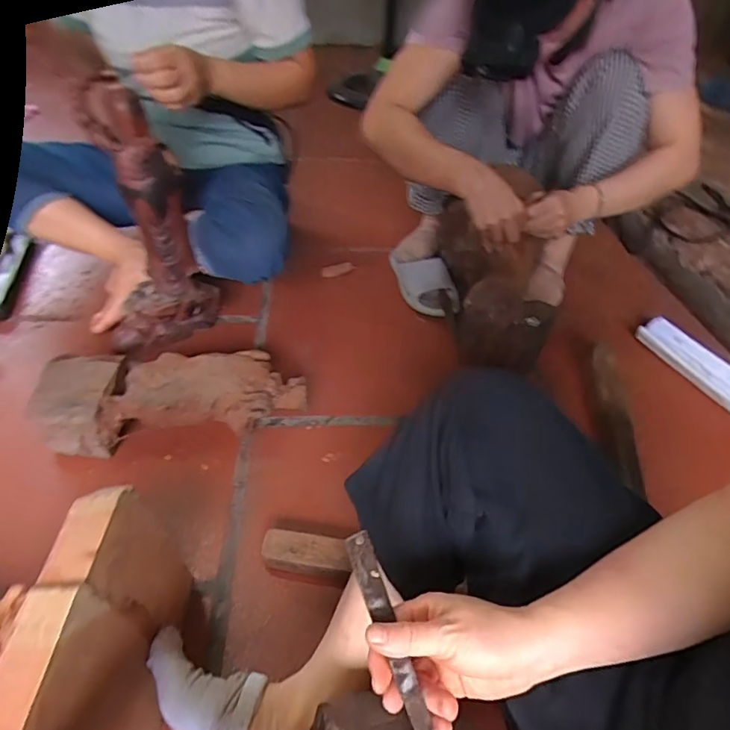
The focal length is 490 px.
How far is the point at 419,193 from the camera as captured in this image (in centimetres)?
97.1

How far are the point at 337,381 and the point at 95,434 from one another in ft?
1.43

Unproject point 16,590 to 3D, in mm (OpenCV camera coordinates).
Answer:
(-324, 209, 452)

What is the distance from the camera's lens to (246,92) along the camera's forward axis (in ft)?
2.94

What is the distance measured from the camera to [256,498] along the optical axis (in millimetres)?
695

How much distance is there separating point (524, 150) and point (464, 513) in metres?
0.88

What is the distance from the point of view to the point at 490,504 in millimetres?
432

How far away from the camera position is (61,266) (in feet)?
3.43

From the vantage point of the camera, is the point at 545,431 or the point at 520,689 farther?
the point at 545,431

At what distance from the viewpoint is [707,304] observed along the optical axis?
3.286 feet

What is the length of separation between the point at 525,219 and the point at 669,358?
1.337 ft

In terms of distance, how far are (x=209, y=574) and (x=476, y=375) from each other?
0.42 metres

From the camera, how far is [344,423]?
2.621 feet

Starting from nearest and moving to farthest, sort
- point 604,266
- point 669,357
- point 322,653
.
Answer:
point 322,653
point 669,357
point 604,266

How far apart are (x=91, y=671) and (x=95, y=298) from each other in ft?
2.69

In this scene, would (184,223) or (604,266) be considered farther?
(604,266)

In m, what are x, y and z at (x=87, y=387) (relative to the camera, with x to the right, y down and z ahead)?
(-0.404, 0.033, 0.708)

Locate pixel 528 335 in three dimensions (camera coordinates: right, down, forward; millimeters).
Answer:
(264, -48, 786)

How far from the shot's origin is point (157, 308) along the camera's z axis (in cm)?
84.1

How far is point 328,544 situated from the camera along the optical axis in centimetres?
61.3

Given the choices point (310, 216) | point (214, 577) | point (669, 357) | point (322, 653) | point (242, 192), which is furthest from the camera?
point (310, 216)

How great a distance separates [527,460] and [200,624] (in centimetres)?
43.0

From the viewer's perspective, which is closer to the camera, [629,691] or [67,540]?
[629,691]
